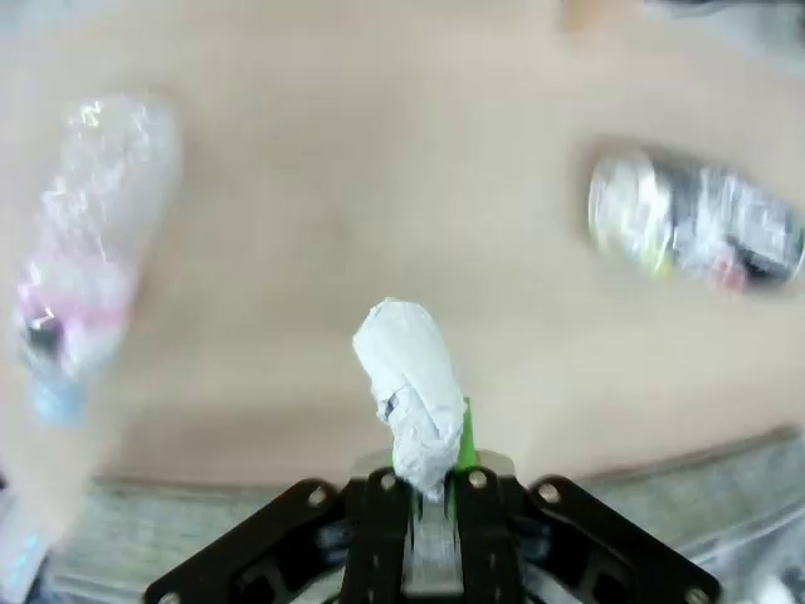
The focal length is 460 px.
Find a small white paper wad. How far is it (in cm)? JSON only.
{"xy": [408, 394], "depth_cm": 11.8}
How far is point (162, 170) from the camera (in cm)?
16.6
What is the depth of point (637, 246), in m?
0.16
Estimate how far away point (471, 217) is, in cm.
19.0
